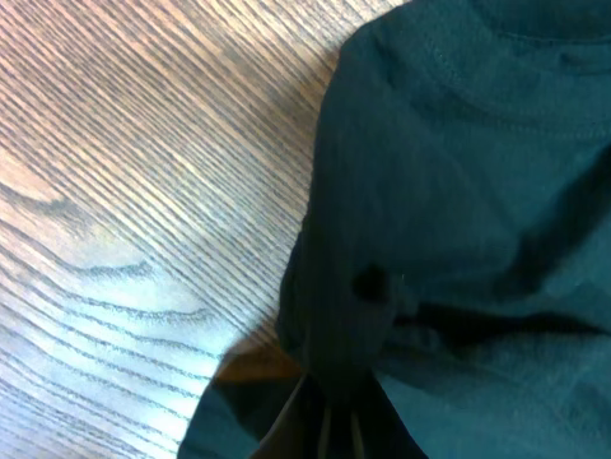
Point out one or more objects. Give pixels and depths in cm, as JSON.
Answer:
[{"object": "dark cloth", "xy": [519, 218], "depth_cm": 16.2}]

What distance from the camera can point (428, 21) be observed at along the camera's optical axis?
0.491 ft

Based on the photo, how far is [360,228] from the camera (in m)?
0.17

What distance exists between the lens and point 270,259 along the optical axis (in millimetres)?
172

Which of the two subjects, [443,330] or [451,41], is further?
[443,330]

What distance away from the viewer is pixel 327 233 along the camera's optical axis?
16.7cm

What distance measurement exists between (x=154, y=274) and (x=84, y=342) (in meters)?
0.04

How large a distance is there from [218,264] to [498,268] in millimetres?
116

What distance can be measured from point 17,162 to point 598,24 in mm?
227

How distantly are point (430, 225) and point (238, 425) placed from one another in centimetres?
12.0

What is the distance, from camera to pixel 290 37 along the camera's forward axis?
157 mm

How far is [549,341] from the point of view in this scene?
0.568 feet

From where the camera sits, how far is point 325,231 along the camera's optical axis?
16.7cm

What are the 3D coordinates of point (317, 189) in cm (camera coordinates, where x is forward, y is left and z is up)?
(16.4, -0.5, 1.6)

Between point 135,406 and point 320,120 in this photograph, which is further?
point 135,406

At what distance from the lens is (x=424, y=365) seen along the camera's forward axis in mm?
180

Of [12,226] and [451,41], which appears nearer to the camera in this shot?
[451,41]

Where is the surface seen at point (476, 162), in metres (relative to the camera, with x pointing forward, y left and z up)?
(0.158, -0.068, 0.026)
